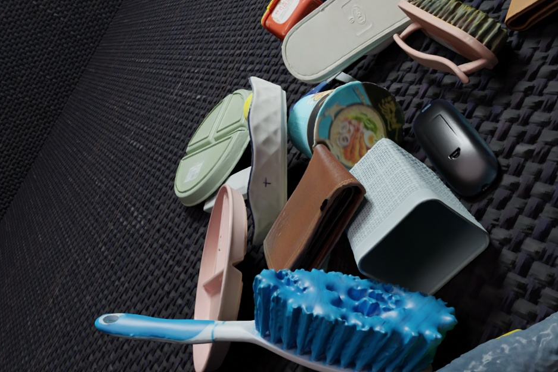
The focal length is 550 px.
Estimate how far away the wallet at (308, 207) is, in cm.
52.1
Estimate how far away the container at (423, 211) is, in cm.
49.8
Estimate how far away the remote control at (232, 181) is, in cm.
84.0
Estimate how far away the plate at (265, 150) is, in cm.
66.9
